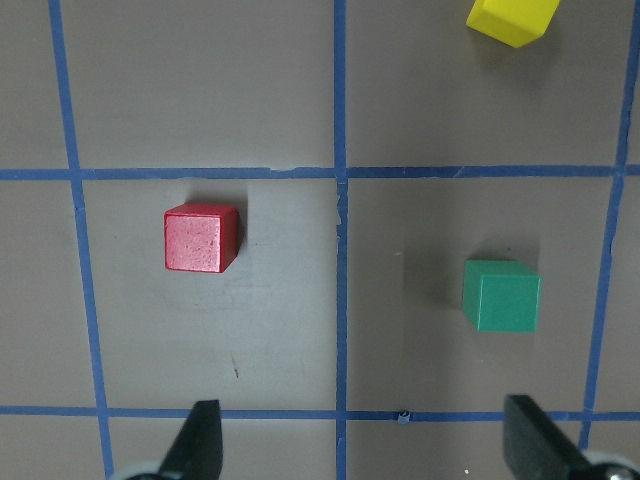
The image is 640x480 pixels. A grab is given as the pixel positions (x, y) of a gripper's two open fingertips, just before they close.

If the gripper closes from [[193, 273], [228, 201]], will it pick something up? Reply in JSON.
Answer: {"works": true}

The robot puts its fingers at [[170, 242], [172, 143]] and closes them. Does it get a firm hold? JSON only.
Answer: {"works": false, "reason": "finger_hits_object"}

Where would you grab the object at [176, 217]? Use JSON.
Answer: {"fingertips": [[193, 185], [208, 283]]}

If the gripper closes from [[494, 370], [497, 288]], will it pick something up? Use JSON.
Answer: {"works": false, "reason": "finger_hits_object"}

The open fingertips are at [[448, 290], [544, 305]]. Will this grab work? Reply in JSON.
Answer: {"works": true}

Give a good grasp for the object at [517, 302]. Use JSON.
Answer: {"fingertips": [[448, 289], [543, 303]]}

